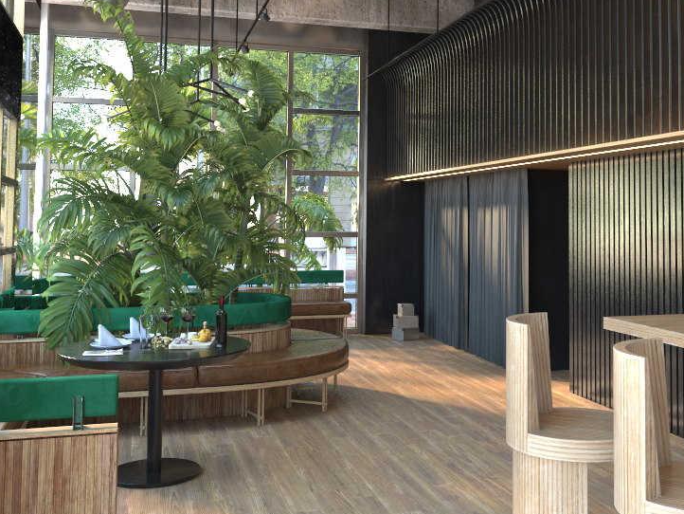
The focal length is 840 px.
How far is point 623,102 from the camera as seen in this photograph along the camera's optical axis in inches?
219

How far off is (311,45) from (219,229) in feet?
16.6

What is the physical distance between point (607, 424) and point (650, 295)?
3.14m

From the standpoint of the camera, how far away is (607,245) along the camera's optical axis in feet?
22.0

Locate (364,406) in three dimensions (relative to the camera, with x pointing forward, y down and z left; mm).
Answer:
(6973, 1198, -191)

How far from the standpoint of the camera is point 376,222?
36.7 feet

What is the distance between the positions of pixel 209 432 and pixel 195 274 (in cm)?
143

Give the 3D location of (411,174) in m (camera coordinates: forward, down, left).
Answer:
(10.03, -0.98, -0.83)

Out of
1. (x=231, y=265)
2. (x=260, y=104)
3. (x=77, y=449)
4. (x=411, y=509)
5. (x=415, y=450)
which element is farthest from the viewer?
(x=231, y=265)

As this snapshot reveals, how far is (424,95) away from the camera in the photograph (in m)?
9.65

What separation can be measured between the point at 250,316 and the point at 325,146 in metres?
4.87

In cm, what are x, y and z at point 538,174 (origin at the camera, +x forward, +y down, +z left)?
(833, -82, -198)

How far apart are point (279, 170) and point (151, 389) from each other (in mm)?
6209

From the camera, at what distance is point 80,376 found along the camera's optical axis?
3.71 m

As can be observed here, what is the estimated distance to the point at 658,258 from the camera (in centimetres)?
602

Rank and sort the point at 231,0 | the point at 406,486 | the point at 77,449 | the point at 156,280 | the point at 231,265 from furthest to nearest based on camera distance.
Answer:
the point at 231,265 > the point at 231,0 > the point at 156,280 > the point at 406,486 > the point at 77,449

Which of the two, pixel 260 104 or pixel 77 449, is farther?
pixel 260 104

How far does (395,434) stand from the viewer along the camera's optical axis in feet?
19.9

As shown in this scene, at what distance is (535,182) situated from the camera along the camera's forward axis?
27.3 ft

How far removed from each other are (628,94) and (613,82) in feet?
0.77

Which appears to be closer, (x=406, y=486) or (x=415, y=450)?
(x=406, y=486)

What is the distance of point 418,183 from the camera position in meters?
11.3

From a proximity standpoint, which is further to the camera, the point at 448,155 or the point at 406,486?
the point at 448,155
